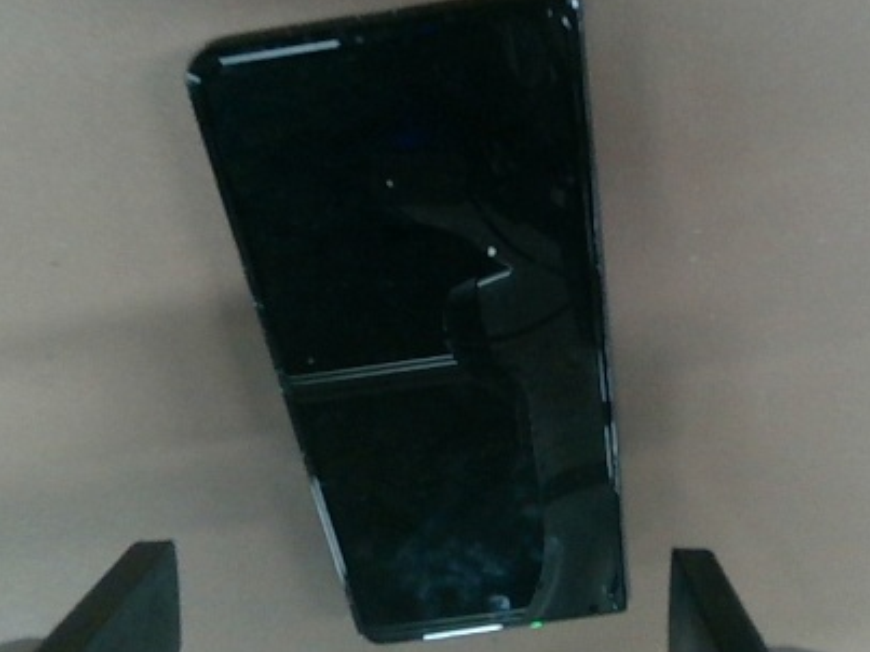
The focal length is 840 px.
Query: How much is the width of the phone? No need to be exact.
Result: Best guess: 69 mm.
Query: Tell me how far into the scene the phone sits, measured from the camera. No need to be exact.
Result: The depth is 167 mm.
